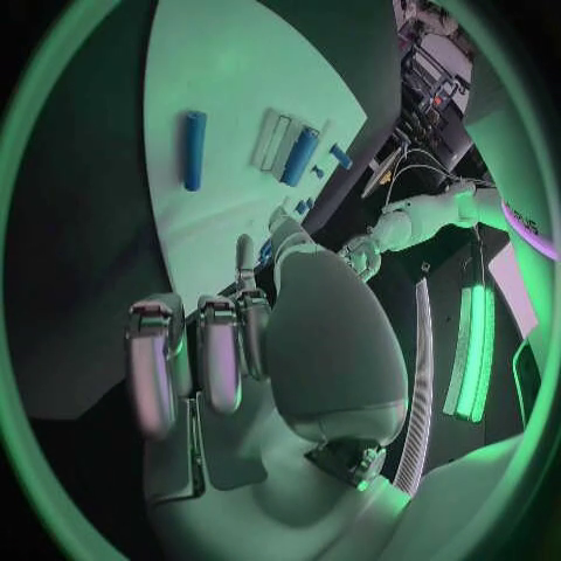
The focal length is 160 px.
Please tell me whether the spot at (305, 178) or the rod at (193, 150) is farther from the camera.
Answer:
The spot at (305, 178).
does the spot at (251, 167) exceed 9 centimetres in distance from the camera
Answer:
Yes.
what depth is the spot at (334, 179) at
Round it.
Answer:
40 centimetres.
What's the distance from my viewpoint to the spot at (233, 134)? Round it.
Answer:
11 centimetres.
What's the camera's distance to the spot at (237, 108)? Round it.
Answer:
10 centimetres.
